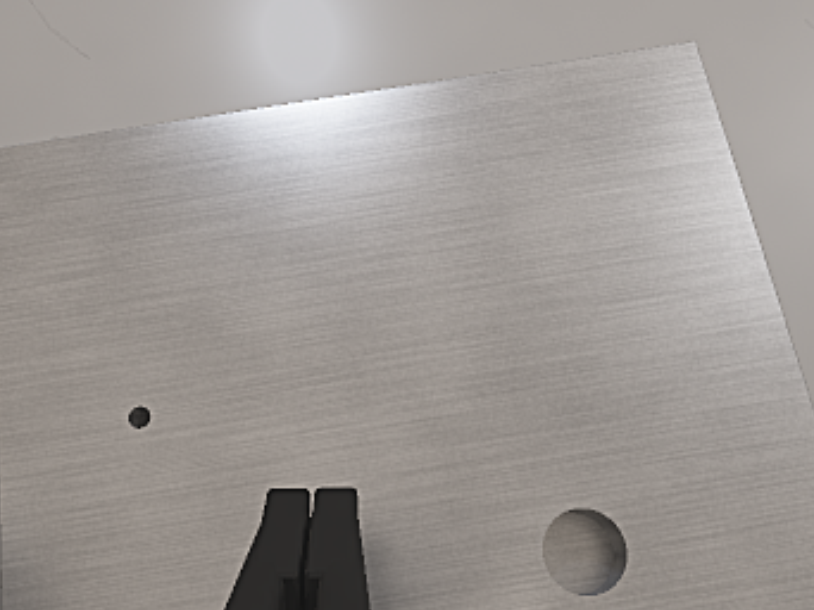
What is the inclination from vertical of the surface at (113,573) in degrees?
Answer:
90°
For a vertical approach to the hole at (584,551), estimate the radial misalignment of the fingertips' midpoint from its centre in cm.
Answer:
5 cm
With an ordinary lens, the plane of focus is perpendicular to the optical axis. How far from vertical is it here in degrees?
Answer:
73°
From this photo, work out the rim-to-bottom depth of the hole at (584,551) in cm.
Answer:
1 cm
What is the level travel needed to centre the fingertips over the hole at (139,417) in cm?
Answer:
4 cm
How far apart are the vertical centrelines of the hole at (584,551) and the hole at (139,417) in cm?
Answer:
9 cm
